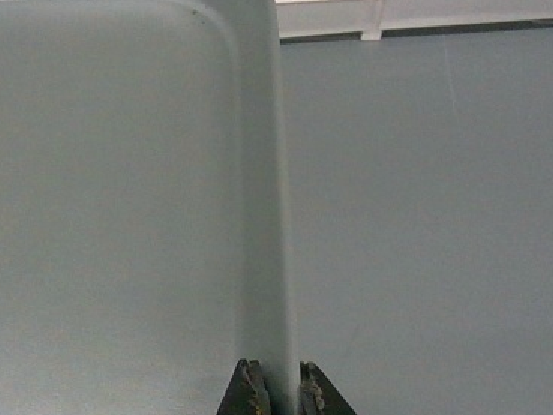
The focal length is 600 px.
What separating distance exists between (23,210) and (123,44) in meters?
0.048

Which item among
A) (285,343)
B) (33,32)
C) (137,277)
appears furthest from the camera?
(33,32)

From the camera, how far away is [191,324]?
10.9 centimetres

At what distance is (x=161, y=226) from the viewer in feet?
0.399

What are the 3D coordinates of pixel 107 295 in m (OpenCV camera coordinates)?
(-0.032, 0.017, 0.112)

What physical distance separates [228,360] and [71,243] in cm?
4.1

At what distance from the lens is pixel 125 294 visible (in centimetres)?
11.2

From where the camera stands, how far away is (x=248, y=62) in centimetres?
13.8

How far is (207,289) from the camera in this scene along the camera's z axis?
11.3 centimetres

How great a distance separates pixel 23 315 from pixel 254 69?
0.072m

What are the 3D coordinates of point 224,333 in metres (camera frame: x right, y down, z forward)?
(-0.010, 0.023, 0.108)

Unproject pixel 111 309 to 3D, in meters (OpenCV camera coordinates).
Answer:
(-0.031, 0.019, 0.110)

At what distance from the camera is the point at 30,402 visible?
99mm

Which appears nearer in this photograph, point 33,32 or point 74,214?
point 74,214

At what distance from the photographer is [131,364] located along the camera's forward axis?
0.341ft

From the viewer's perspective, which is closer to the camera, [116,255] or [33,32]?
[116,255]

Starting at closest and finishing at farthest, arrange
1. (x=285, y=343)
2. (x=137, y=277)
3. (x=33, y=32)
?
(x=285, y=343) → (x=137, y=277) → (x=33, y=32)

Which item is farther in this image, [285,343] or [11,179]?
[11,179]

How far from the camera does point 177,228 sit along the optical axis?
0.121 metres

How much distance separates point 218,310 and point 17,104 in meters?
0.071

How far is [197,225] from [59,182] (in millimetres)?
32

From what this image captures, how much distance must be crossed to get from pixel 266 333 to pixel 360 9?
1214mm

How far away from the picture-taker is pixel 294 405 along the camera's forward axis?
8.6 centimetres
